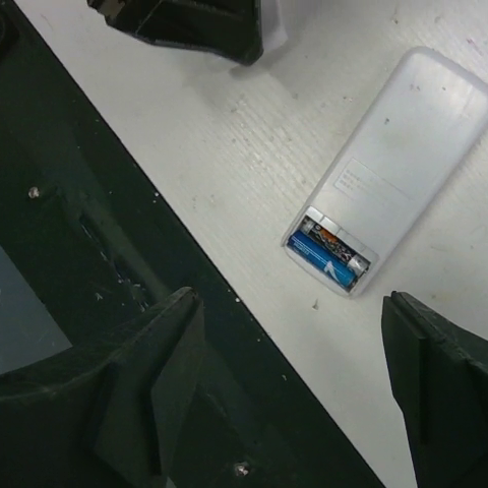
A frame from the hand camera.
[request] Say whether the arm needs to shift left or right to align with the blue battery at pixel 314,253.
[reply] right
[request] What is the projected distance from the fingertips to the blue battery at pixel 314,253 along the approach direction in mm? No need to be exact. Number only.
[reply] 75
